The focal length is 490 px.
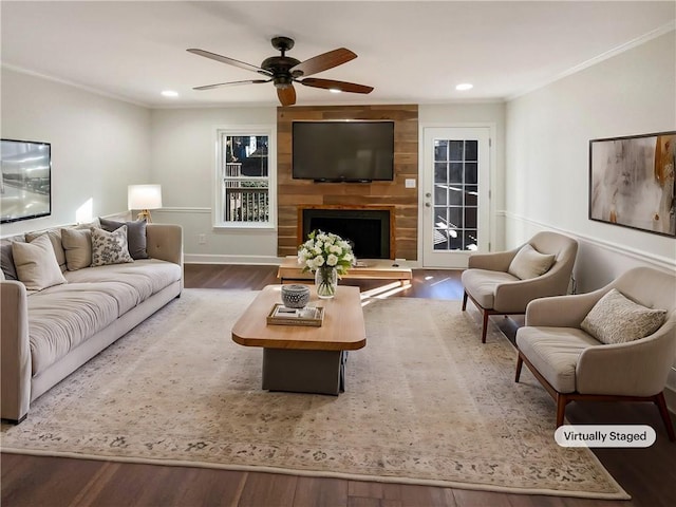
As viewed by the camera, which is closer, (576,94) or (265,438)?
(265,438)

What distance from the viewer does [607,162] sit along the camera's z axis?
387 centimetres

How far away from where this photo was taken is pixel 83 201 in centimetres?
555

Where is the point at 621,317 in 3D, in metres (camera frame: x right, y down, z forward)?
(1.58, 0.35, 2.75)

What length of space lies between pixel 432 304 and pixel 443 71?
229 cm

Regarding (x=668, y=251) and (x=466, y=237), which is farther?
(x=466, y=237)

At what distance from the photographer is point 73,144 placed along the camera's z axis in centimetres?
531

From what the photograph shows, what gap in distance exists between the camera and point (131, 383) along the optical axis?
312cm

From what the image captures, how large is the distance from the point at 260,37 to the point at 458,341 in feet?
9.02

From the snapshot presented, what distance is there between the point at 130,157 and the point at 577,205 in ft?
17.8

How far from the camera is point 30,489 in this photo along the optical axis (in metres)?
2.07

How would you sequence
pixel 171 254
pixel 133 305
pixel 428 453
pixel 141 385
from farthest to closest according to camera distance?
pixel 171 254, pixel 133 305, pixel 141 385, pixel 428 453

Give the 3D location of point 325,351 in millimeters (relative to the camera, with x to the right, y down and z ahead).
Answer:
(-72, 580, 2938)

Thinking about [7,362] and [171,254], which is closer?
[7,362]

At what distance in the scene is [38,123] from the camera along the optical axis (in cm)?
475

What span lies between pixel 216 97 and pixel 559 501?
590 centimetres

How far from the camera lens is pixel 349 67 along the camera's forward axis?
450cm

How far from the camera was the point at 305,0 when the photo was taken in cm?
276

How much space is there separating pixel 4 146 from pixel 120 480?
340cm

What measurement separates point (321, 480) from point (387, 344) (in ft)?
6.00

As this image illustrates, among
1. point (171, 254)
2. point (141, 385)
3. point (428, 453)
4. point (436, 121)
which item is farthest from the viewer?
point (436, 121)

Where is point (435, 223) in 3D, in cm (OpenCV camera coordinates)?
(137, -42, 691)

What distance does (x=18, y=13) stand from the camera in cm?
298
